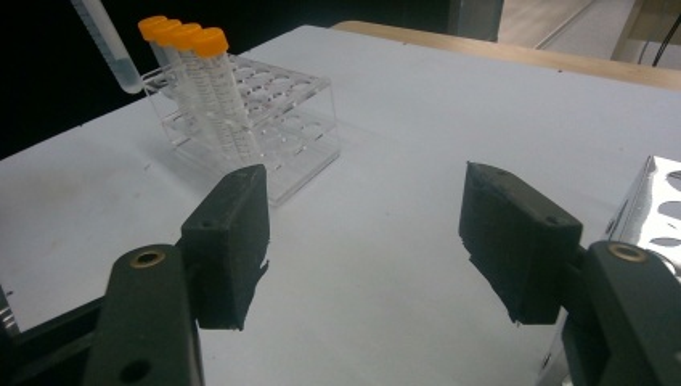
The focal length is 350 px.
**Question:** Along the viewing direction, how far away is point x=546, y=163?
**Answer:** 0.276 m

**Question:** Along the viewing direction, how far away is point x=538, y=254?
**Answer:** 0.074 m

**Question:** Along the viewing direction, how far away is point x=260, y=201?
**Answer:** 0.096 m

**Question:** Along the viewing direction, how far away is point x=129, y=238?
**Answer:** 0.266 m

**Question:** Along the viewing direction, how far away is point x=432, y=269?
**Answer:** 0.217 m

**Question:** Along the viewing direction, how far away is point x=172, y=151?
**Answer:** 0.347 m

